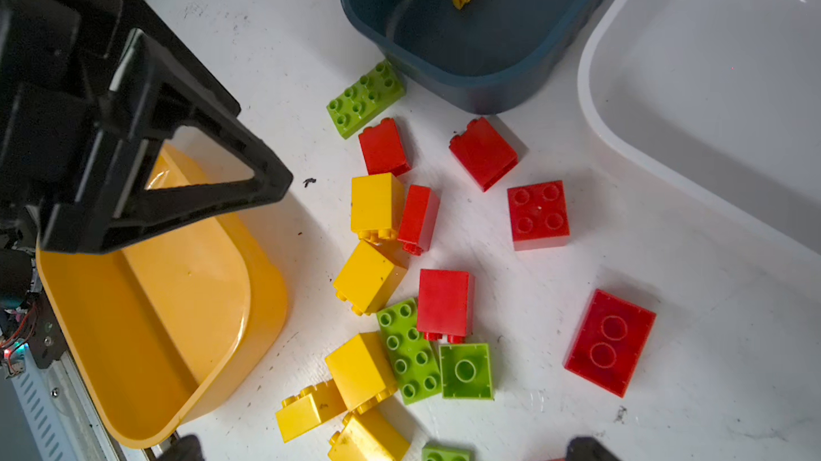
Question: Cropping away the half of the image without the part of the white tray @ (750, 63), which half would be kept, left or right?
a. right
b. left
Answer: a

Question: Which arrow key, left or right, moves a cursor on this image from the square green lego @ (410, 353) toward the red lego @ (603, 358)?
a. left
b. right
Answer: b

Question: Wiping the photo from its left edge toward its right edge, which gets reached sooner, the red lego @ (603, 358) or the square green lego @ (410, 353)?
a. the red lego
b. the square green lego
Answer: b

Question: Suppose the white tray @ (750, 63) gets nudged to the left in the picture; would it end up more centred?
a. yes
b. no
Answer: a

